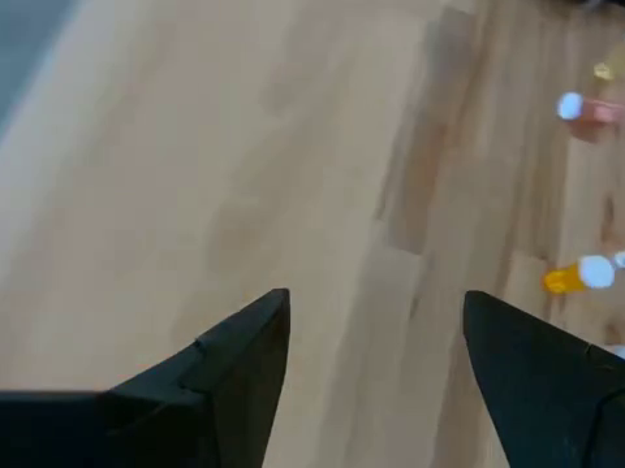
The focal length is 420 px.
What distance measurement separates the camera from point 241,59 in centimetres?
24.6

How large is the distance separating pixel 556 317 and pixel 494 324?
1.142ft

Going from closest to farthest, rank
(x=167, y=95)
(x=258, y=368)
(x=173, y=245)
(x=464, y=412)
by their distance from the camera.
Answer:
1. (x=258, y=368)
2. (x=173, y=245)
3. (x=167, y=95)
4. (x=464, y=412)

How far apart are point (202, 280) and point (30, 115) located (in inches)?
4.96

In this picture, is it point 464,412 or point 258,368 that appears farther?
point 464,412

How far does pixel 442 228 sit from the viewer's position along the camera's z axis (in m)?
0.388

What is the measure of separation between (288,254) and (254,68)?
0.111m

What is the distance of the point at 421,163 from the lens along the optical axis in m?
0.405

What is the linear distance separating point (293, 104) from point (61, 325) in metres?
0.160

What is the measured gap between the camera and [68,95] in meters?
0.234

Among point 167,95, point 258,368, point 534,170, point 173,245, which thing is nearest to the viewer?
point 258,368

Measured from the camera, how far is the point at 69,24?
24.7cm

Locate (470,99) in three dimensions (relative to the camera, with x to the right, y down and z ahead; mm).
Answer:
(166, -141, 429)

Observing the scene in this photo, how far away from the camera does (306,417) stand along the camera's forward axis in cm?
33.5

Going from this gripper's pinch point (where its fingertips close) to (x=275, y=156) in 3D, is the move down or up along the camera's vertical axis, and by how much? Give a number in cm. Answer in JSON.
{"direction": "up", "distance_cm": 6.2}

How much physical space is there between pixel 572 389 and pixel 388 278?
312 millimetres

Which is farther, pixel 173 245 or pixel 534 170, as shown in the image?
pixel 534 170

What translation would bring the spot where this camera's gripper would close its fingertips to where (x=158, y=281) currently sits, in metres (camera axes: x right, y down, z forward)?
(-0.093, 0.003, 0.102)

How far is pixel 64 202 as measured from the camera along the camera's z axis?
8.57 inches

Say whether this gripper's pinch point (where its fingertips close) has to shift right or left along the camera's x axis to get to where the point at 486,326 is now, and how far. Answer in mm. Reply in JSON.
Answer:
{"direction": "right", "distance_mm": 19}

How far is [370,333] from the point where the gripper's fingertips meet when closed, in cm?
25.9

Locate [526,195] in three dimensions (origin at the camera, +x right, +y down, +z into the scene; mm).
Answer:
(214, -38, 404)

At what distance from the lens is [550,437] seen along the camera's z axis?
67 mm

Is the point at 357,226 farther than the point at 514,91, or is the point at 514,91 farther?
the point at 514,91

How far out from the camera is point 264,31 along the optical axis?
251 mm

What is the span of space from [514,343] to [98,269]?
0.192m

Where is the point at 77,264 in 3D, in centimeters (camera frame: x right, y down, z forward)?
(-11.1, 1.5, 20.9)
